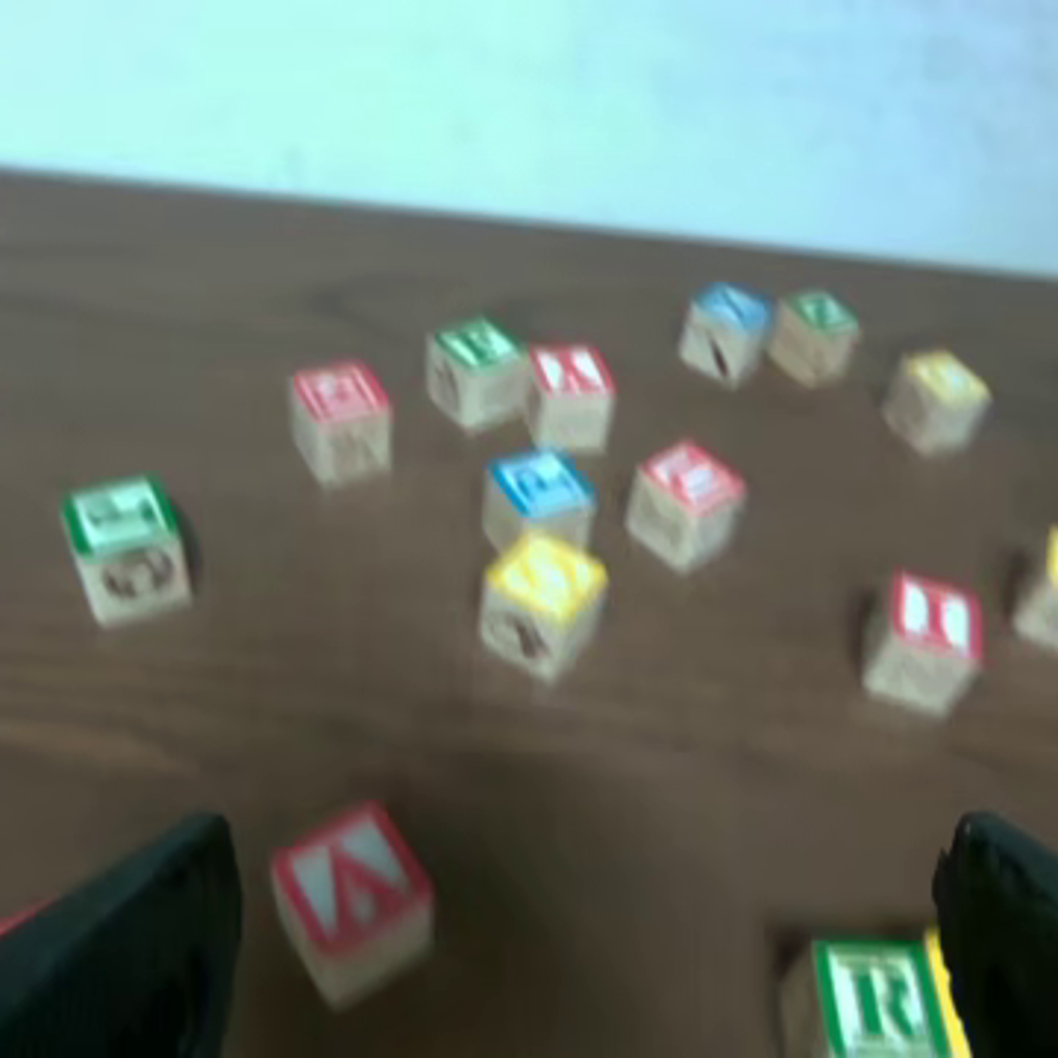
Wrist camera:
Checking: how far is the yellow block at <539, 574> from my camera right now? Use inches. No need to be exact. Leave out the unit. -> 12
